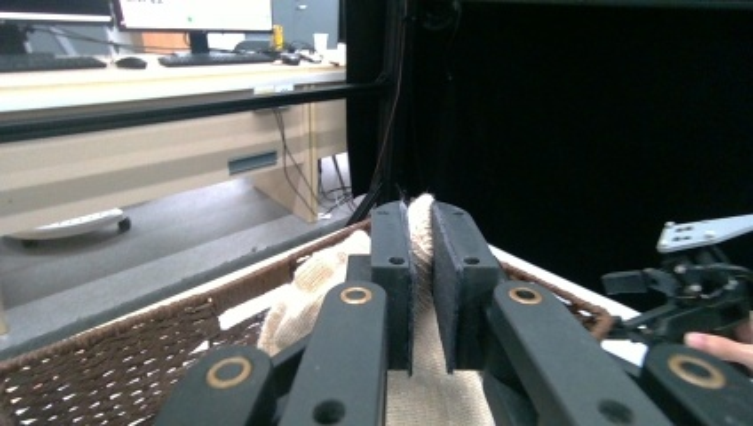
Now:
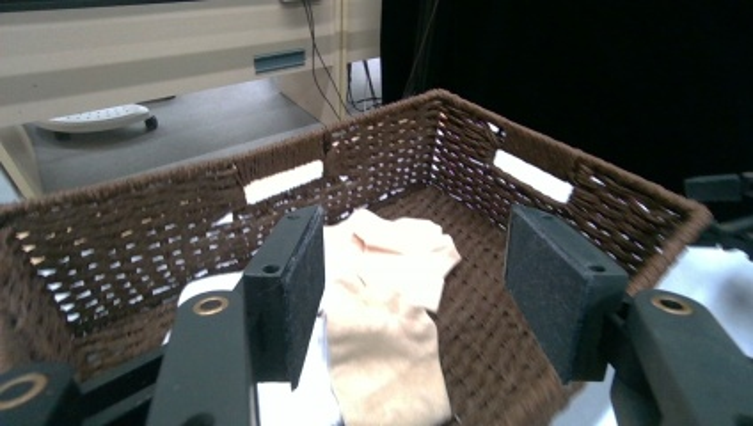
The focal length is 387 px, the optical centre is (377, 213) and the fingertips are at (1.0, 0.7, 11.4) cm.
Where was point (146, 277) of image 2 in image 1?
[123, 412]
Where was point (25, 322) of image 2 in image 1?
out of view
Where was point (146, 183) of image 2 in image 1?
[130, 325]
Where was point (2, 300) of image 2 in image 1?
out of view
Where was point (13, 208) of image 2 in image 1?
[8, 365]
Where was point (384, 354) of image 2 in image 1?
out of view
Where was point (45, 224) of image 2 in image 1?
[34, 376]
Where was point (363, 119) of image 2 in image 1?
[323, 244]
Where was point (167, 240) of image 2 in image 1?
[146, 374]
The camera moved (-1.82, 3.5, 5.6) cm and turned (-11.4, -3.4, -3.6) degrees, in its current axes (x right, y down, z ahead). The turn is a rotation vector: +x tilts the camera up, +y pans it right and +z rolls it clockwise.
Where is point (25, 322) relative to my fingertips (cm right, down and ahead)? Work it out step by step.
Match in image 1: out of view, so can't triangulate
Depth by eye ≈ 21.1 cm
Right of the camera ≈ -19.4 cm
Down from the camera ≈ 6.0 cm
Offset = (right, down, depth) - fingertips = (-19.4, 6.0, 21.1) - (1.0, 0.7, 11.4) = (-20.4, 5.3, 9.7) cm
Would the fingertips close on that exact spot? no
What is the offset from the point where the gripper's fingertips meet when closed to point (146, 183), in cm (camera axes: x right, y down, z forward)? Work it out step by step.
Match in image 1: (130, 325)
Lens distortion: small
Corrected for the turn = (130, 325) rotated by (11.4, 3.4, 3.6) degrees = (165, 229)
Shift in y = 229 - 183 = 46 px
Pixels from centre = 229 - 213 = 16 px
Depth = (focal length · move down - pixels from centre · move ahead) / shift = (387 · 3.5 - 16 · 5.6) / 46 = (1354.5 - 89.6) / 46 = 1264.9 / 46 = 27.5 cm
Right of the camera = (x - centre x) · depth / focal length = (146 - 377) · 27.5 / 387 = -16.4 cm
Down from the camera = (y - centre y) · depth / focal length = (183 - 213) · 27.5 / 387 = -2.1 cm
Offset = (right, down, depth) - fingertips = (-16.4, -2.1, 27.5) - (1.0, 0.7, 11.4) = (-17.4, -2.8, 16.1) cm
Would the fingertips close on that exact spot? no
